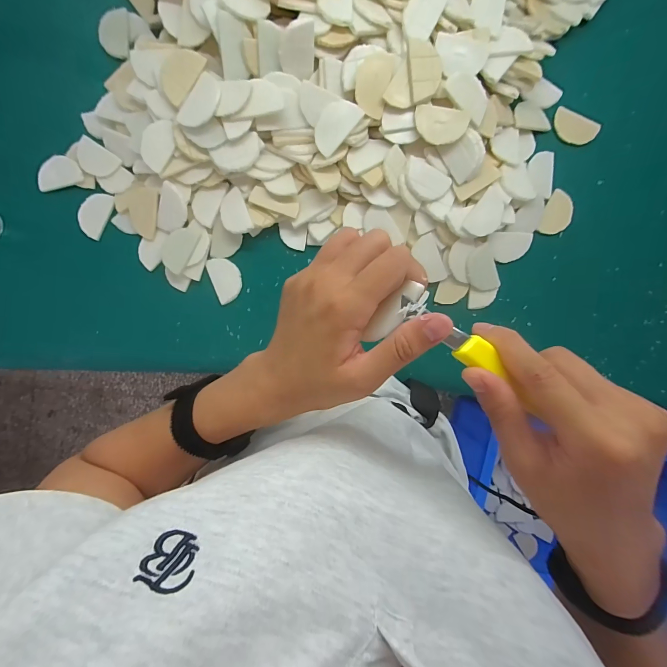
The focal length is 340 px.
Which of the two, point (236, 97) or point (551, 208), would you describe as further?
point (551, 208)

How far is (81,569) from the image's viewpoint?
12.5 centimetres

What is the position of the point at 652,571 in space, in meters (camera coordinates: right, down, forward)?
(0.182, 0.136, 0.195)

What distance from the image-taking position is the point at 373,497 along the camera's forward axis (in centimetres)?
18.4

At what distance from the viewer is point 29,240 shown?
51.1 cm

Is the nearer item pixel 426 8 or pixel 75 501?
pixel 75 501

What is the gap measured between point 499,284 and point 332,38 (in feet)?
1.27

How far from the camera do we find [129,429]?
256 millimetres

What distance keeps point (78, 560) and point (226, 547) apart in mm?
53

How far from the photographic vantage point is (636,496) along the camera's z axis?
0.16 metres

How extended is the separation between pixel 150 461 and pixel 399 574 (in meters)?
0.18

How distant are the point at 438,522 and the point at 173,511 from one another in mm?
134

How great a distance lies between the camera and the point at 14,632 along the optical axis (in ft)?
0.34

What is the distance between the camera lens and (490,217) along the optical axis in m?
0.47

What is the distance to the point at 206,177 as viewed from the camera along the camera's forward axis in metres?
0.47

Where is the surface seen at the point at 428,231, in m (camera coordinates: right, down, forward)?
(0.135, -0.146, 0.488)

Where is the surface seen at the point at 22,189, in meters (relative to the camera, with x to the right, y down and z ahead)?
(-0.468, -0.216, 0.514)

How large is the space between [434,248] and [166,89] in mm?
409

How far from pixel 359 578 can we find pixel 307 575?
26 mm

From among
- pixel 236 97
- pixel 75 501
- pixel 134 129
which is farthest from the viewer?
pixel 134 129

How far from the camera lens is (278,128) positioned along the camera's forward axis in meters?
0.45

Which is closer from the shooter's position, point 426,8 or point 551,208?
point 426,8

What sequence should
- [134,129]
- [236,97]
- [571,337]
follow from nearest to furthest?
1. [236,97]
2. [134,129]
3. [571,337]
